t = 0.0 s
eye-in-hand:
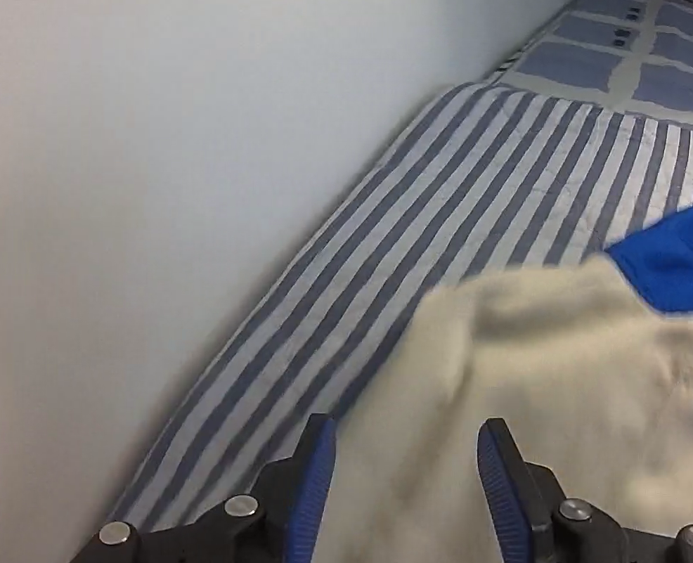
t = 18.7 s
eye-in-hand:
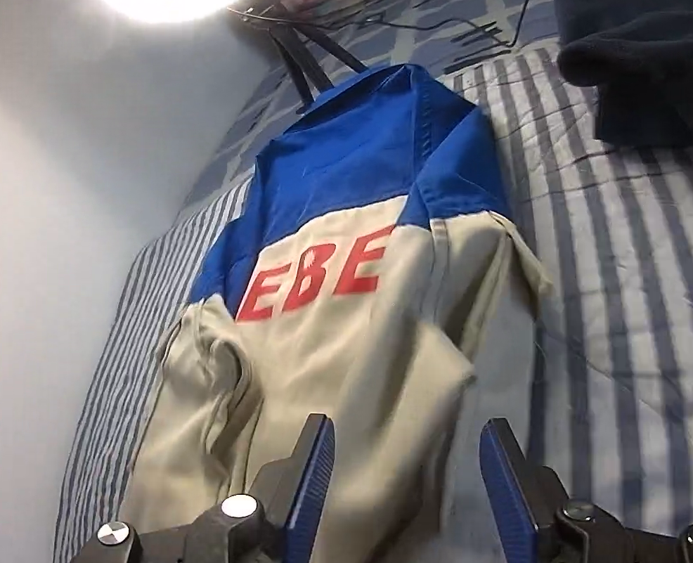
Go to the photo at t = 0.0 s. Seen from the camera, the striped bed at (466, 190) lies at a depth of 307 mm.
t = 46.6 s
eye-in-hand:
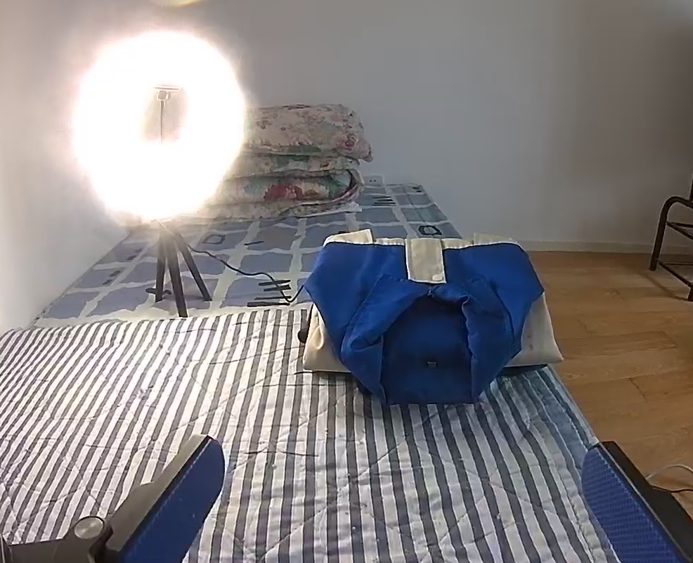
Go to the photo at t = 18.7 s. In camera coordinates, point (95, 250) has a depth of 607 mm.
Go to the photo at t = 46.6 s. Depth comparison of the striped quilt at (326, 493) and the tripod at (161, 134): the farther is the tripod.
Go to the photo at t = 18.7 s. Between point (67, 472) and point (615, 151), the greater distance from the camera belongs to point (67, 472).
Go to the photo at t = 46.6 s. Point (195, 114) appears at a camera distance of 695 mm.
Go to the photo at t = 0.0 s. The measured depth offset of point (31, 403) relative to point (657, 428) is 53 mm.
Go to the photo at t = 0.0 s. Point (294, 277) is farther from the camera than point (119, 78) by 98 mm.
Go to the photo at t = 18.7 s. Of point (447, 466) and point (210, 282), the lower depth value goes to point (447, 466).
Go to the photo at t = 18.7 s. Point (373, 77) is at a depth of 393 mm.
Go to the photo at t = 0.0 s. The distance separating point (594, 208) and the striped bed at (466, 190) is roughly 94 mm.
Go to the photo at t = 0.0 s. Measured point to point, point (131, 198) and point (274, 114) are 121 mm apart.
